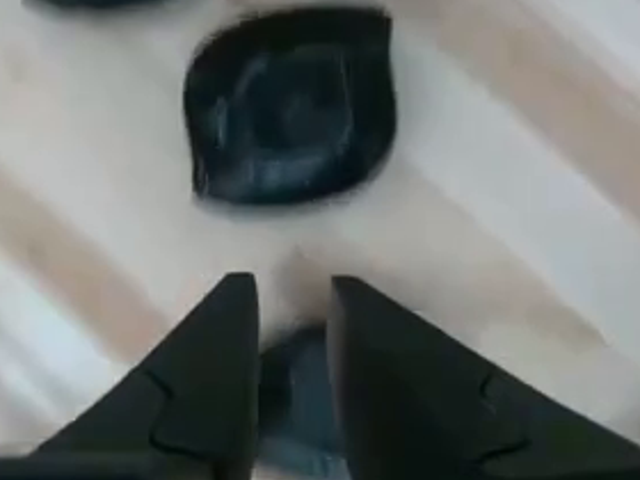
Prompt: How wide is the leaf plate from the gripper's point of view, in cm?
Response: roughly 8.9 cm

